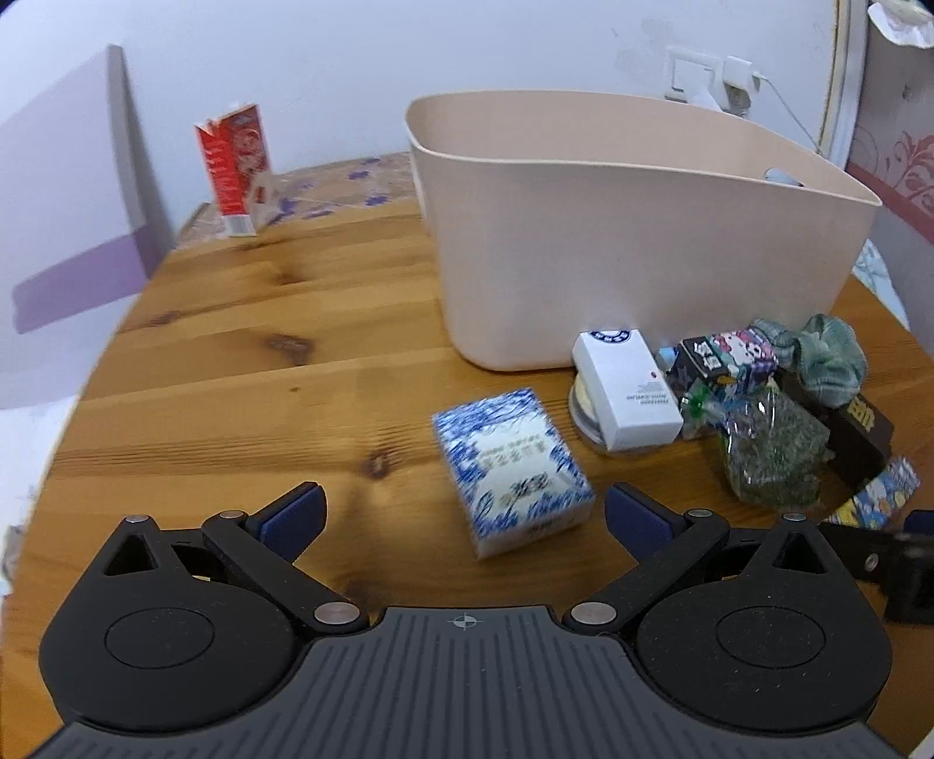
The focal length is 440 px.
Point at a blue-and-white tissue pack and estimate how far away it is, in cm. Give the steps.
Location: (520, 483)
Opposite edges: (456, 487), (568, 449)
Span in the image = sqrt((568 - 456)^2 + (487 - 449)^2) = 118 px
True span: about 4.7 cm
Distance from the camera = focal length * true span / span in the image = 440 * 4.7 / 118 = 17.5 cm
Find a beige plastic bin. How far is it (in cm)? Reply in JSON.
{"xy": [572, 214], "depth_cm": 15.0}
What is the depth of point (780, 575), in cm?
5.9
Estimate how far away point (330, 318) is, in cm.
27.3
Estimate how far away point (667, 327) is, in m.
0.202
